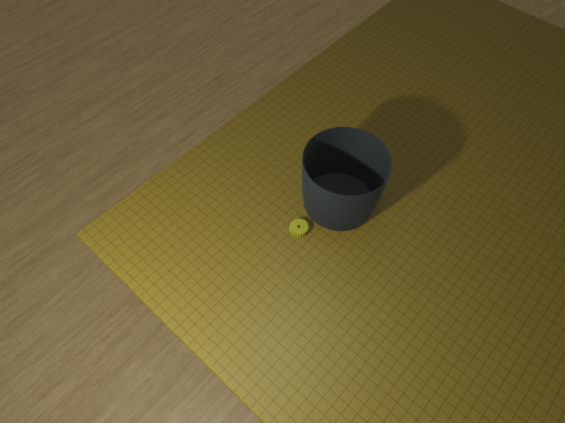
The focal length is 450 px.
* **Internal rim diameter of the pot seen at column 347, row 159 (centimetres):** 18.0
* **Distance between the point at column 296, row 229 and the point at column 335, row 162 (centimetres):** 19.7
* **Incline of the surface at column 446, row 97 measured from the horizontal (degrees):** 0
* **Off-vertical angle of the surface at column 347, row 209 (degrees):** 2
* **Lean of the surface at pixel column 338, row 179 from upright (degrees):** 90
